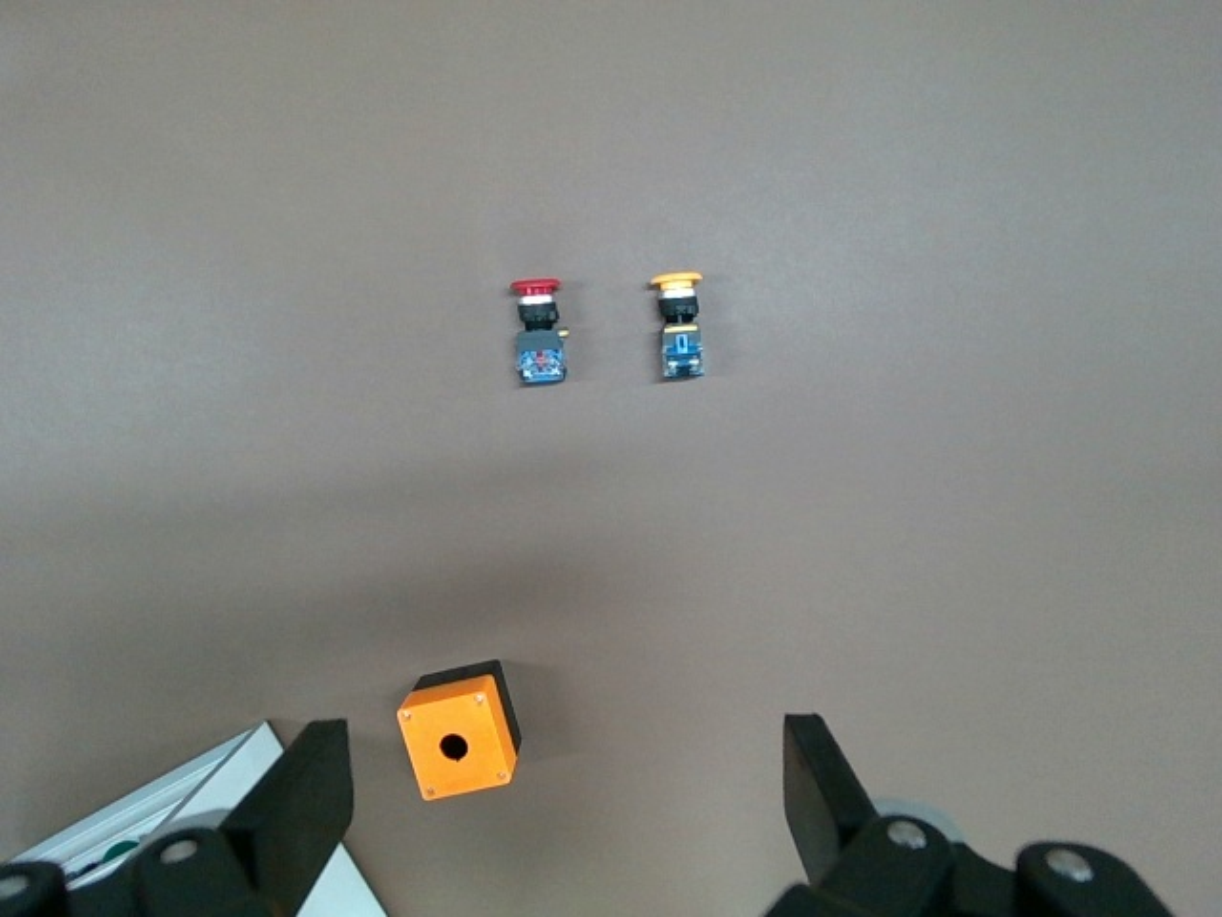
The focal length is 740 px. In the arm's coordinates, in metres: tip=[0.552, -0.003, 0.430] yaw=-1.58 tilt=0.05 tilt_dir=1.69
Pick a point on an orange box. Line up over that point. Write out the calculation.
Orange box: at (455, 717)
Where the gripper would land: (626, 469)
Error right in the picture ≈ -0.131 m
Error up in the picture ≈ -0.183 m
Picture right, in the arm's axes = (cos(yaw), sin(yaw)) = (cos(-1.58), sin(-1.58)) = (-0.009, -1.000)
Picture up, in the arm's axes = (-sin(yaw), cos(yaw)) = (1.000, -0.009)
Move = error right · picture right + error up · picture up = -0.131 · (-0.009, -1.000) + (-0.183) · (1.000, -0.009) = (-0.182, 0.133) m
Goal = tip + move = (0.552, -0.003) + (-0.182, 0.133) = (0.370, 0.130) m
Distance to move = √((-0.182)² + 0.133²) = 0.225 m
Lined up already (within 0.02 m)? 0.225 ≥ 0.02, so no
